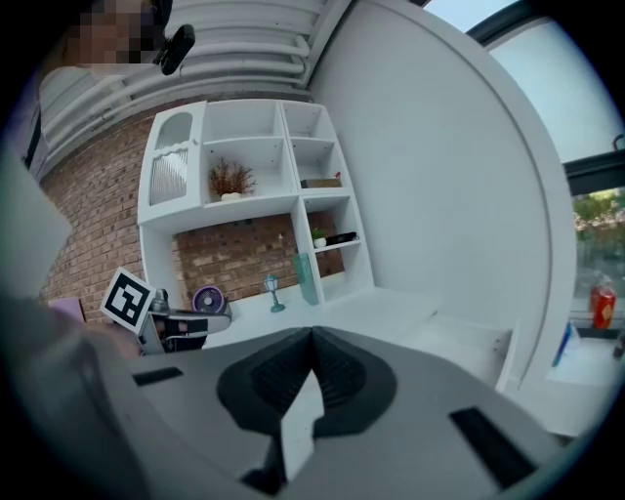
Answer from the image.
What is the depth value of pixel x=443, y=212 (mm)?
Around 447 millimetres.

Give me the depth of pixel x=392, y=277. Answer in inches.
28.7 inches from the camera.

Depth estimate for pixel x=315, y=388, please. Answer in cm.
Pixel x=315, y=388 sits about 23.1 centimetres away.

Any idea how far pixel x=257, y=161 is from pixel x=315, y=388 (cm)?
Approximately 98.4 centimetres.

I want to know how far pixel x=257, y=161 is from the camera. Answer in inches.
About 28.6 inches from the camera.

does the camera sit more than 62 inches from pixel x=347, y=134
No

